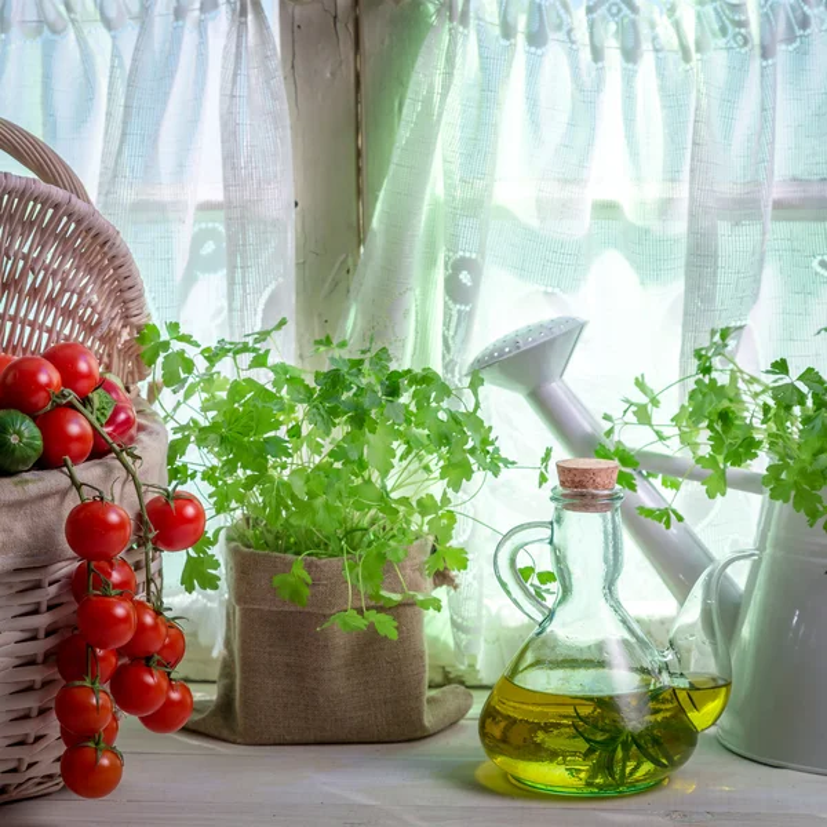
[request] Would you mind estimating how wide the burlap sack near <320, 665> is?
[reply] 116 mm
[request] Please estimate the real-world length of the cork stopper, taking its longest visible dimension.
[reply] 33 mm
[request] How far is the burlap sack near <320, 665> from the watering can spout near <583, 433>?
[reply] 227 mm
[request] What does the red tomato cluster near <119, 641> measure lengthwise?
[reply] 158 mm
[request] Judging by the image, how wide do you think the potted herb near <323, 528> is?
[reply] 204 mm
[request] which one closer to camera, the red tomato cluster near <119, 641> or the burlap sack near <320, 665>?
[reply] the red tomato cluster
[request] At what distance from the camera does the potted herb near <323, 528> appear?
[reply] 970 mm
